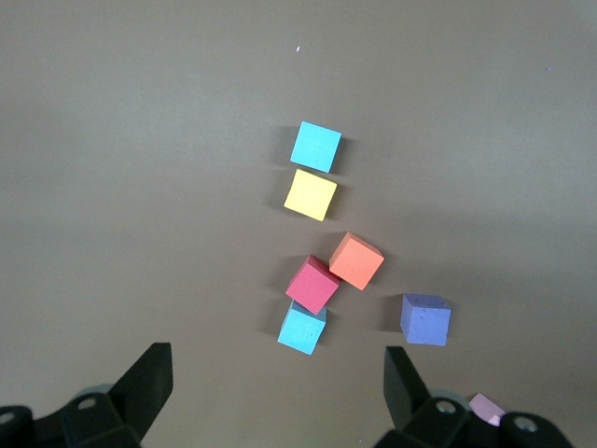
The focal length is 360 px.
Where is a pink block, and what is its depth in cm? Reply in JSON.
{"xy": [312, 287], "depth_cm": 55.7}
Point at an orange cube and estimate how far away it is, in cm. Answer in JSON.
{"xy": [355, 260], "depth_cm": 54.3}
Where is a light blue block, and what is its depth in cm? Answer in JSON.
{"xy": [315, 145], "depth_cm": 51.9}
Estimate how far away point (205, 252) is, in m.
0.62
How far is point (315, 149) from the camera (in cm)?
52.0
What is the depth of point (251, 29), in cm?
55.4
